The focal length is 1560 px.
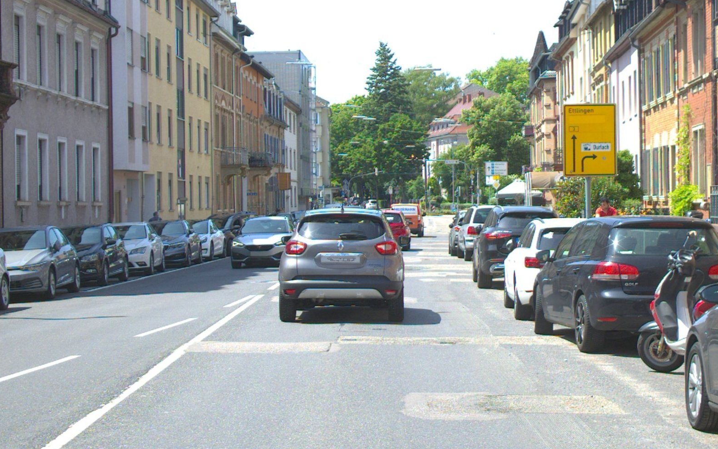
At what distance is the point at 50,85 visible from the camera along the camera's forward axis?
45281 millimetres

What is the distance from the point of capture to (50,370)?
1684cm

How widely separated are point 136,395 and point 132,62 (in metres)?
42.9

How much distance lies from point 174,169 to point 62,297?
36079mm

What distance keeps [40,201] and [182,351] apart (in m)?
26.8

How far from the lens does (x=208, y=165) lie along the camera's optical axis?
2972 inches

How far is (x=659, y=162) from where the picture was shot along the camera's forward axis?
5593 cm

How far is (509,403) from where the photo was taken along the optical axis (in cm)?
1331

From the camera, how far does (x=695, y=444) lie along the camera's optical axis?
10946 mm

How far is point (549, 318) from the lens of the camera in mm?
19462

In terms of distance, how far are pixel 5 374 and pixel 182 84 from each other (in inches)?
2035

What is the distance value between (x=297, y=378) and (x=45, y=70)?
3142cm

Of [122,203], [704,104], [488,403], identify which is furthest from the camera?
[122,203]

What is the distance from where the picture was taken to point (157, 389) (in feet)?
46.9

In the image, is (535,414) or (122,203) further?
(122,203)

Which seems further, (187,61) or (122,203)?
(187,61)

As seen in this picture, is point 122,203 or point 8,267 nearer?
point 8,267

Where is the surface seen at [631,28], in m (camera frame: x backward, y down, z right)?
(-66.85, -8.30, 11.66)

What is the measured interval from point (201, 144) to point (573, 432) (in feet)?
205

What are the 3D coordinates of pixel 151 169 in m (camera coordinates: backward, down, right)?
(-58.05, -2.04, -7.68)

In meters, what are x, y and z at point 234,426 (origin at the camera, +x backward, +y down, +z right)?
(-11.89, 1.52, -0.94)

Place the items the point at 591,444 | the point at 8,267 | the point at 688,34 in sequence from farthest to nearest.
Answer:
1. the point at 688,34
2. the point at 8,267
3. the point at 591,444

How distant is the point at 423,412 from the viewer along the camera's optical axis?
12.6 m
